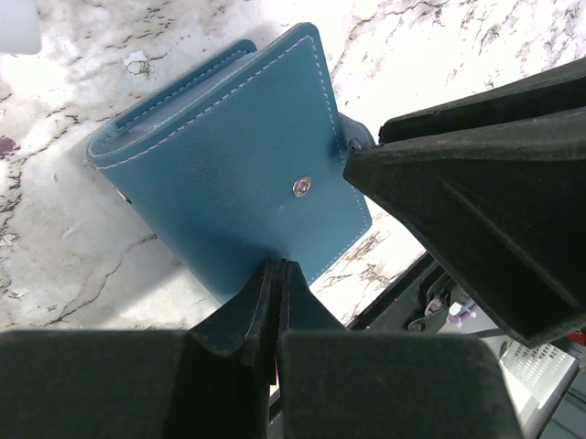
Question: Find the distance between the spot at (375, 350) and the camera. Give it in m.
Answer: about 0.032 meters

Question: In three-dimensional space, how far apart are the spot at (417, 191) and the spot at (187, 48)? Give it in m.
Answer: about 0.089 meters

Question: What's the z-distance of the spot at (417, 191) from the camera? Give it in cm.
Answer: about 11.1 centimeters

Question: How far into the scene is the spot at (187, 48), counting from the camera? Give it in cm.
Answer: about 12.0 centimeters

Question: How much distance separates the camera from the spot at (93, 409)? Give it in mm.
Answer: about 29 millimeters

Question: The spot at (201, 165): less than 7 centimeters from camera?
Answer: nope

